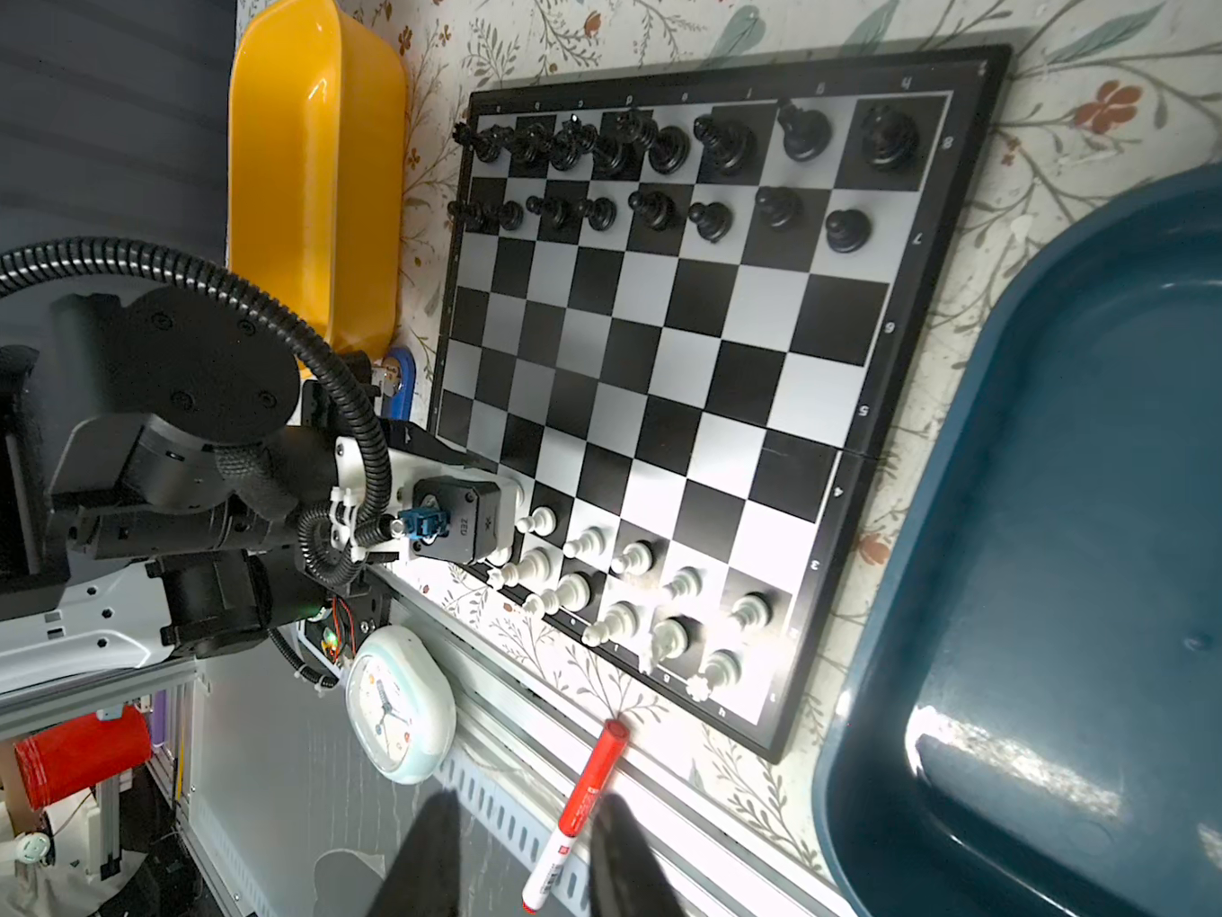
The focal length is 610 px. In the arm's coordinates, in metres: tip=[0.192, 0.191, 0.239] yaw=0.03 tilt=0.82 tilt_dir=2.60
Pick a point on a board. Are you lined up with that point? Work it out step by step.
Board: pixel (668, 374)
Where the gripper would land if lowered straight down: (869, 579)
Gap right in the image ≈ -0.089 m
Gap up in the image ≈ 0.090 m
Image right, in the arm's axes = (cos(yaw), sin(yaw)) = (cos(0.03), sin(0.03)) = (1.000, 0.030)
Image up, in the arm's axes = (-sin(yaw), cos(yaw)) = (-0.030, 1.000)
Move = gap right * image right + gap up * image up = -0.089 * (1.000, 0.030) + 0.090 * (-0.030, 1.000) = (-0.092, 0.087) m
New position = tip + move = (0.192, 0.191) + (-0.092, 0.087) = (0.100, 0.278) m
Distance to move = sqrt((-0.092)^2 + 0.087^2) = 0.127 m
Lined up (within 0.02 m)? 0.127 >= 0.02, so no
